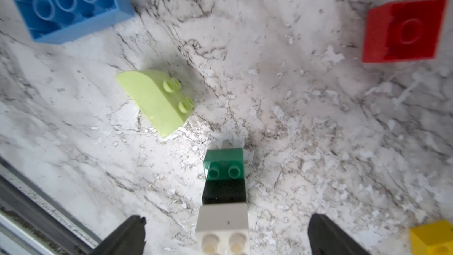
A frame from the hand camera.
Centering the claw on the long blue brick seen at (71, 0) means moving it 3.9 inches left and 3.9 inches up.
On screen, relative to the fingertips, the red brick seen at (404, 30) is higher.
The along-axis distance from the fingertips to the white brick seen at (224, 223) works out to 0.4 inches.
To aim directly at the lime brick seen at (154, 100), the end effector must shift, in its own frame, up.
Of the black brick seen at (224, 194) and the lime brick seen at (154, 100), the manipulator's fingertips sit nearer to the black brick.
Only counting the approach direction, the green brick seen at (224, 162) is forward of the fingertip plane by 2.0 inches.
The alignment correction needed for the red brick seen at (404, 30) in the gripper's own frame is 4.4 inches right and 3.3 inches up.
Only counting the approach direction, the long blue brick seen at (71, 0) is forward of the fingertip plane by 3.0 inches.
